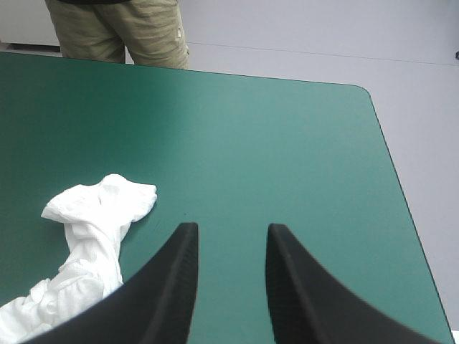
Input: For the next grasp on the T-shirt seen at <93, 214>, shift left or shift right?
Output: left
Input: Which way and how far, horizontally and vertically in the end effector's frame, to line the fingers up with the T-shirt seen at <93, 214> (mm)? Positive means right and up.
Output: (-176, -160)
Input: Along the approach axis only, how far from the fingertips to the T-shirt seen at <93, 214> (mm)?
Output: 298
